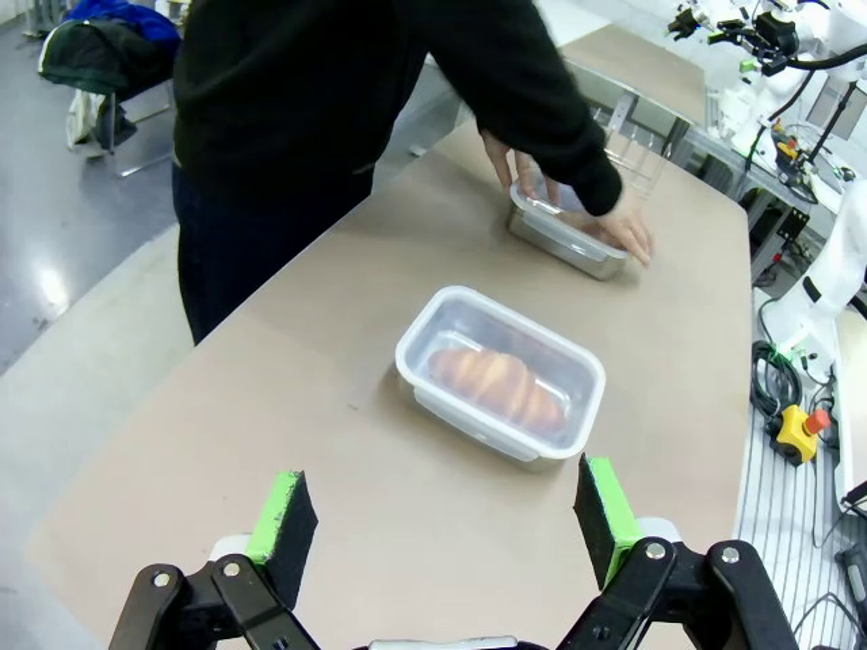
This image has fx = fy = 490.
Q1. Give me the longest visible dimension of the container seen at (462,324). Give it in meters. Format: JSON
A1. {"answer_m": 0.194}

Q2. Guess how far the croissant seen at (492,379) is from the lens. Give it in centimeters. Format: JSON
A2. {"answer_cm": 46.0}

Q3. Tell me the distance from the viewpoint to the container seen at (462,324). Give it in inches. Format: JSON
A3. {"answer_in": 19.9}

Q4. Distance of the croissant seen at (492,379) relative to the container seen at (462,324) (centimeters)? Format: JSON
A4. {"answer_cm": 7.4}

